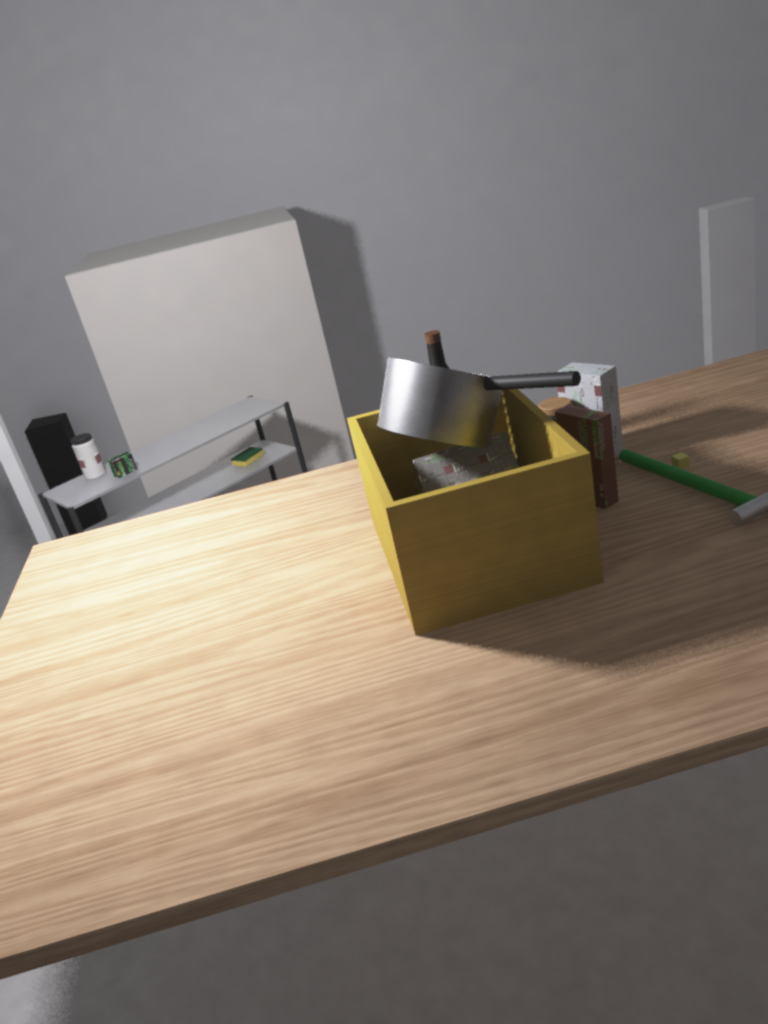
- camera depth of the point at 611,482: 5 feet
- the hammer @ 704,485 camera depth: 5 feet
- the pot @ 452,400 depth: 4 feet
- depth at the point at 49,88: 11 feet
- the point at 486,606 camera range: 4 feet
